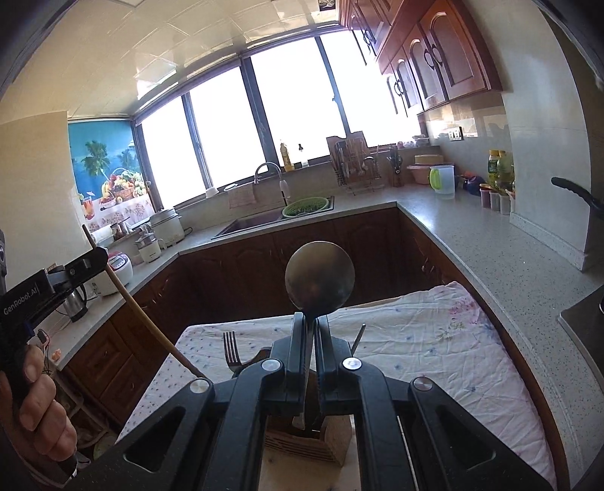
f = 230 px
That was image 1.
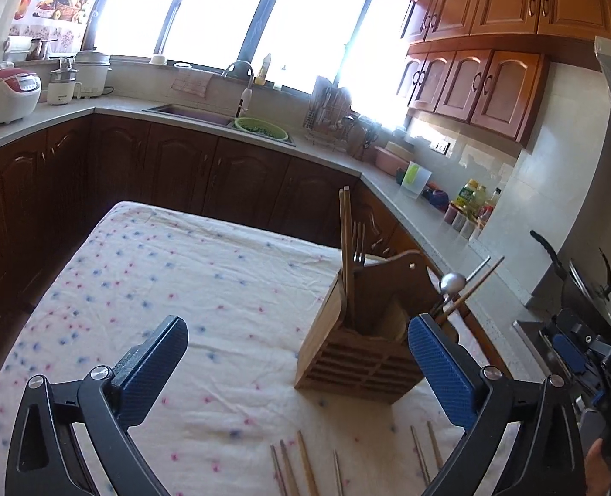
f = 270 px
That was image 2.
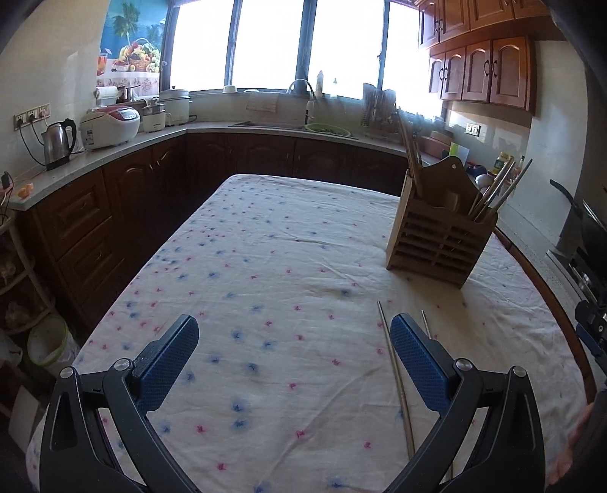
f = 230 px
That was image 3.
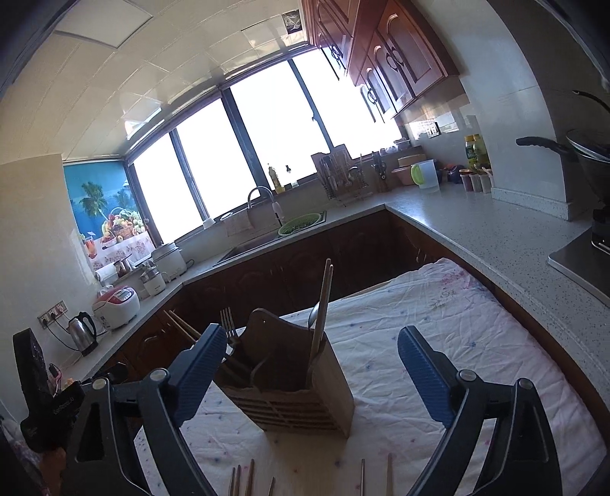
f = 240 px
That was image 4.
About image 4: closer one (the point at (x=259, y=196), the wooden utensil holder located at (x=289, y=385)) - The wooden utensil holder located at (x=289, y=385).
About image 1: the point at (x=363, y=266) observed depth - 4 ft.
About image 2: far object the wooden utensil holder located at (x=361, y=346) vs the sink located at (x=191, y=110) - The sink.
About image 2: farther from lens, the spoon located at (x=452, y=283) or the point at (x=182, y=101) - The point at (x=182, y=101).
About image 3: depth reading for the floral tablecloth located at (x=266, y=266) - 1 ft.
